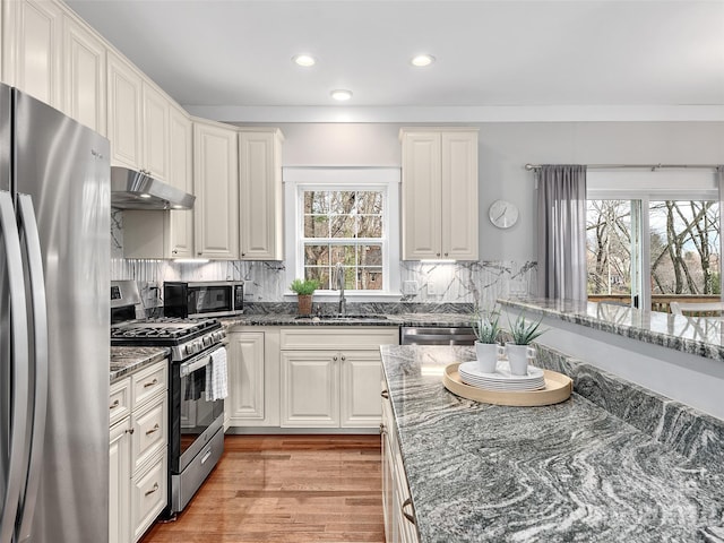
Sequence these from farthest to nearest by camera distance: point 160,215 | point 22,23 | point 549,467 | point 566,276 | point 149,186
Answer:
point 566,276 → point 160,215 → point 149,186 → point 22,23 → point 549,467

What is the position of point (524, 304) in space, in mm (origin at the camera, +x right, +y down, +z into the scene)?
(703, 145, 1899)

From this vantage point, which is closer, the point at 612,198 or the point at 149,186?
the point at 149,186

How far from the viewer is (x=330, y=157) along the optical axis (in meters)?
3.95

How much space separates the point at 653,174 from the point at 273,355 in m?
3.67

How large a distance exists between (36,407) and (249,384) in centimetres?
231

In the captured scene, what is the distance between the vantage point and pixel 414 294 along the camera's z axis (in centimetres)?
394

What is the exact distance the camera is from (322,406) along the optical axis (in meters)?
3.35

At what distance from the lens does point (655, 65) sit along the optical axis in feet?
10.3

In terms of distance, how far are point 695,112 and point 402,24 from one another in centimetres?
302

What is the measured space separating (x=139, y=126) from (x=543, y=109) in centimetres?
327

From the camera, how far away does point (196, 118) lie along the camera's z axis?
346cm

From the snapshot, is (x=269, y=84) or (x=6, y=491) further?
(x=269, y=84)

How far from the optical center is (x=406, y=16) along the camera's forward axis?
2.51 metres

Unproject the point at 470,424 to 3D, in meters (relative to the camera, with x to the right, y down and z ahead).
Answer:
(0.26, 0.37, 1.07)

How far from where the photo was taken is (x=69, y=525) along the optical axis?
4.28 ft

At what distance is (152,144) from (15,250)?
6.81ft

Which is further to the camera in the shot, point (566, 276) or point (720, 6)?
point (566, 276)

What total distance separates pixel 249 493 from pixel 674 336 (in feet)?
7.69

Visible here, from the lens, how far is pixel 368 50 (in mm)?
2887

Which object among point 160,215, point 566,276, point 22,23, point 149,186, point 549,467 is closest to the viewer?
point 549,467

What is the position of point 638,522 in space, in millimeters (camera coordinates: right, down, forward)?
(415, 376, 658)

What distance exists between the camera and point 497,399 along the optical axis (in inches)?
48.4
